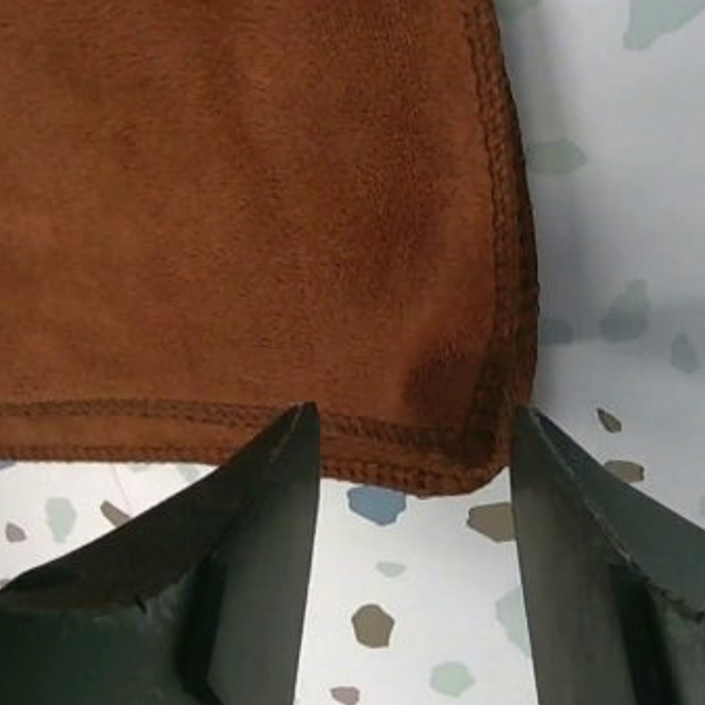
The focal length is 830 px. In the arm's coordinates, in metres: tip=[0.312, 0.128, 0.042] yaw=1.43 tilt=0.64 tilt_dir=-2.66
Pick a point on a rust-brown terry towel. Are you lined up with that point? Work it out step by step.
Rust-brown terry towel: pixel (126, 147)
Spot straight below the gripper: (458, 379)
Offset right in the image ≈ -0.084 m
Offset up in the image ≈ 0.041 m
Image right, in the arm's axes = (cos(yaw), sin(yaw)) = (cos(1.43), sin(1.43)) = (0.140, 0.990)
Image up, in the arm's axes = (-sin(yaw), cos(yaw)) = (-0.990, 0.140)
Move = offset right × image right + offset up × image up = -0.084 × (0.140, 0.990) + 0.041 × (-0.990, 0.140) = (-0.052, -0.077) m
Target = tip + move = (0.312, 0.128) + (-0.052, -0.077) = (0.260, 0.051) m
Distance to move = √((-0.052)² + (-0.077)²) = 0.093 m
Lined up (within 0.02 m)? 0.093 ≥ 0.02, so no
